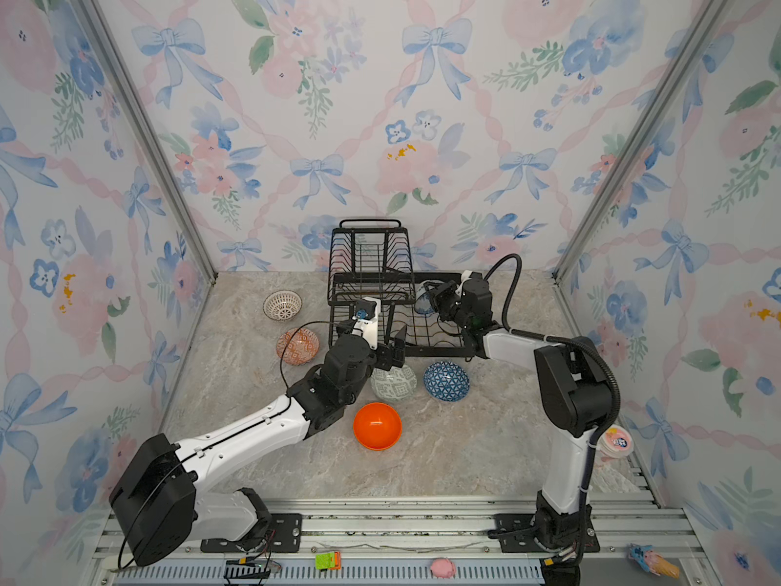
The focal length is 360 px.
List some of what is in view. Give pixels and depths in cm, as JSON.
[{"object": "black wire dish rack", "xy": [372, 260], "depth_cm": 98.6}, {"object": "red patterned bowl", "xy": [297, 346], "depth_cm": 103.2}, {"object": "blue floral bowl", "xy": [423, 300], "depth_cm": 97.4}, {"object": "green patterned bowl", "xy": [397, 384], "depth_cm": 96.0}, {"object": "orange plastic bowl", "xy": [377, 425], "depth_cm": 87.0}, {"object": "dark blue patterned bowl", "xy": [447, 381], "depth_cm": 96.3}]
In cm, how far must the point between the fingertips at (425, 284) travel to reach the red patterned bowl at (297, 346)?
39.8
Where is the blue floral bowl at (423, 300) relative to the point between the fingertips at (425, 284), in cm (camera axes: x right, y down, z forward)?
-0.7, 4.4, -1.0
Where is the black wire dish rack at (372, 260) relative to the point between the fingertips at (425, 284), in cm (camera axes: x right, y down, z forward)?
-14.2, -6.5, 0.2
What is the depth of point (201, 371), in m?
1.002
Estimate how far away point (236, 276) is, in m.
1.227
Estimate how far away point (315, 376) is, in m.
0.622
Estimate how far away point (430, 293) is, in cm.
89.3
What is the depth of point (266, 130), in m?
0.902
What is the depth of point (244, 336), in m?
1.070
